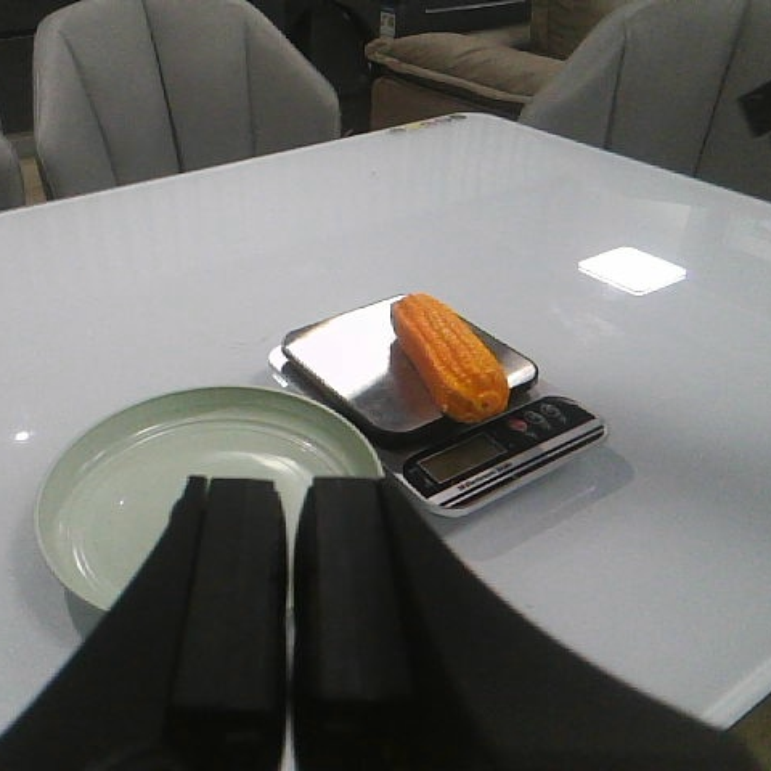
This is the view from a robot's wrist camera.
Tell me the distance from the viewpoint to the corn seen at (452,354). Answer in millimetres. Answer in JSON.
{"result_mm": 479}
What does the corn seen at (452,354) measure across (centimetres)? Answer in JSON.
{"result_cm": 4.3}
